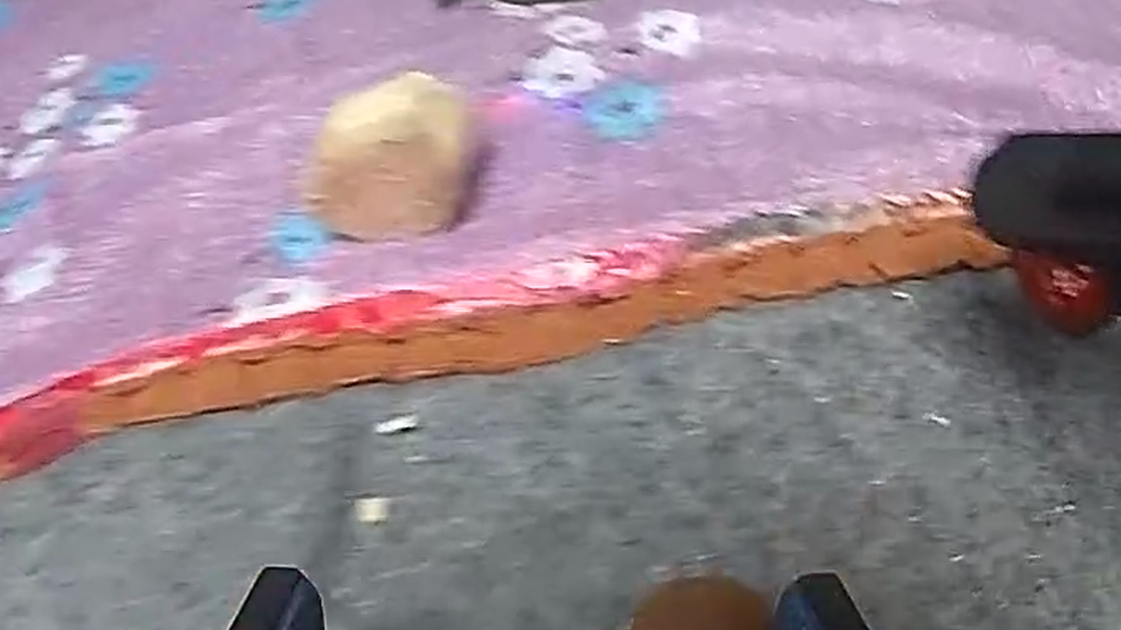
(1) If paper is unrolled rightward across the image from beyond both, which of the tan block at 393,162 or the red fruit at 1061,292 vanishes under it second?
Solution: The red fruit
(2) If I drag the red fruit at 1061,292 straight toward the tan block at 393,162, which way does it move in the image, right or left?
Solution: Left
